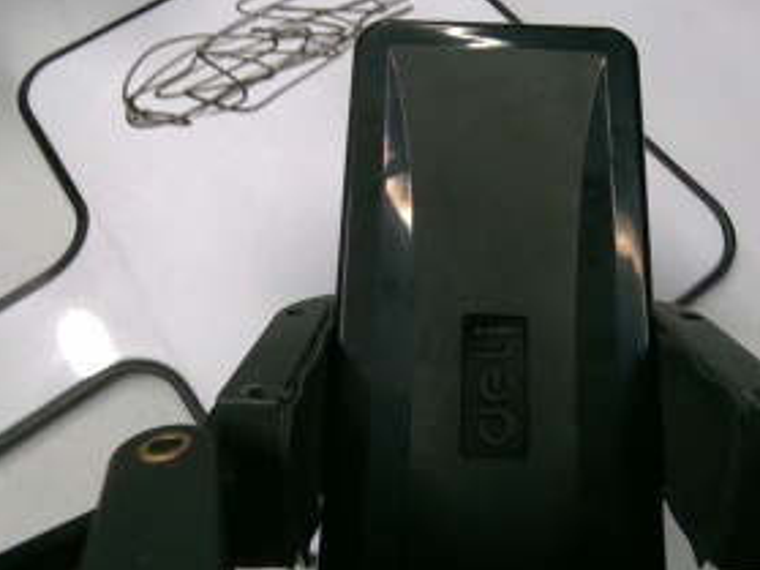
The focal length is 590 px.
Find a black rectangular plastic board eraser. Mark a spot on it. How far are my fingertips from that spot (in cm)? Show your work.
Where the fingertips would meet: at (470, 328), depth ≈ 11.2 cm
Black rectangular plastic board eraser: at (494, 424), depth ≈ 7.6 cm
Forward = object depth − fingertip depth = 7.6 − 11.2 = -3.6 cm
Right of the fingertips ≈ 0.0 cm
Down from the fingertips ≈ 1.0 cm
Total distance = √(forward² + right² + down²) = √((-3.6)² + 0.0² + 1.0²) = 3.7 cm
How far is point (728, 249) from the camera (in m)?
0.177
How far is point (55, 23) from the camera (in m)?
0.226
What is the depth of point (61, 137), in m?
0.202
